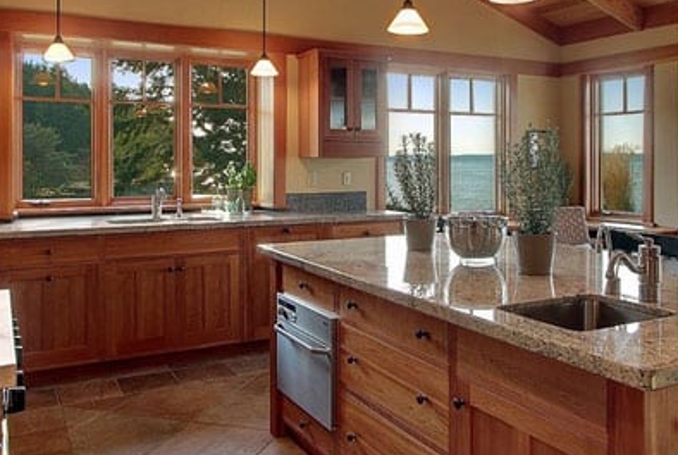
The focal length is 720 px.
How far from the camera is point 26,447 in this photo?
146 inches

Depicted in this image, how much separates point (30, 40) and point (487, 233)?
381 centimetres

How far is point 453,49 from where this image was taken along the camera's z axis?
6.63 metres

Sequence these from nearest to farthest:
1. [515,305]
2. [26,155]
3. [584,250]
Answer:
[515,305]
[584,250]
[26,155]

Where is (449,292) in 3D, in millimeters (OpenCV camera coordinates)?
(364, 203, 2354)

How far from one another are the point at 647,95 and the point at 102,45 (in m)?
4.64

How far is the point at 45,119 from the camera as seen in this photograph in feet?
17.2

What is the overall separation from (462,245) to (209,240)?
2.61 metres

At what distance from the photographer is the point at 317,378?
3133 millimetres

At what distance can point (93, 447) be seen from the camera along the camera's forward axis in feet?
12.1

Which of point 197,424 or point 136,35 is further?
point 136,35

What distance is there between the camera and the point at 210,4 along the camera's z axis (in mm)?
5555

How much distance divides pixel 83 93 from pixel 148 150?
2.03ft

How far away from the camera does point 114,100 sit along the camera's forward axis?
17.9 feet

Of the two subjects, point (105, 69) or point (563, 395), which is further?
point (105, 69)

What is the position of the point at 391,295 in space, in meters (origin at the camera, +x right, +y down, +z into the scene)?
(0.18, 0.21, 2.38)

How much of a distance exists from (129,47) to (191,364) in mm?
2360

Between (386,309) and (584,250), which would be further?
(584,250)

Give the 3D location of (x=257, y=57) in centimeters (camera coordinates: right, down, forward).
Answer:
(-65, -138, 581)

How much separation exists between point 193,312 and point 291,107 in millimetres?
1903

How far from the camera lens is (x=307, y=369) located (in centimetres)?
323

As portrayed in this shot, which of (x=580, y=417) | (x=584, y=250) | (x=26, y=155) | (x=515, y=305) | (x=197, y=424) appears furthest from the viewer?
(x=26, y=155)

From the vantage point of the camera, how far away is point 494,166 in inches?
279
